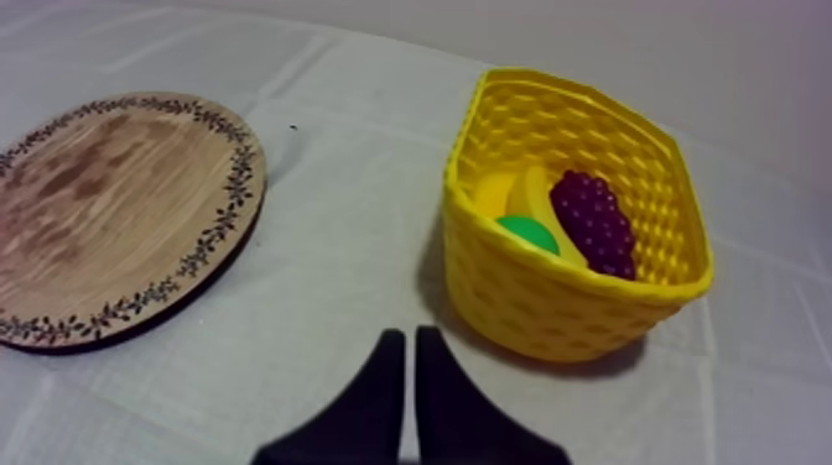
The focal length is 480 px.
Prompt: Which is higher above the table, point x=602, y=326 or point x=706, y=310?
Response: point x=602, y=326

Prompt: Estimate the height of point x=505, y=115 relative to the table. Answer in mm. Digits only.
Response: 66

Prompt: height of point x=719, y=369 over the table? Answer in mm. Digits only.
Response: 0

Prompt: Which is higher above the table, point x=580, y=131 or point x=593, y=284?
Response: point x=593, y=284

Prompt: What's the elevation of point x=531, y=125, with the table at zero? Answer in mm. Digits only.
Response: 58

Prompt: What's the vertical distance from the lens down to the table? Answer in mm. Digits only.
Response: 269

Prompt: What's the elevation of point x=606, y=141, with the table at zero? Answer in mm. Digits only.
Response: 66

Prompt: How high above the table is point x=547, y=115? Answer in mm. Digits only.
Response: 70

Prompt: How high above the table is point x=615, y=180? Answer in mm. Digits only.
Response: 39

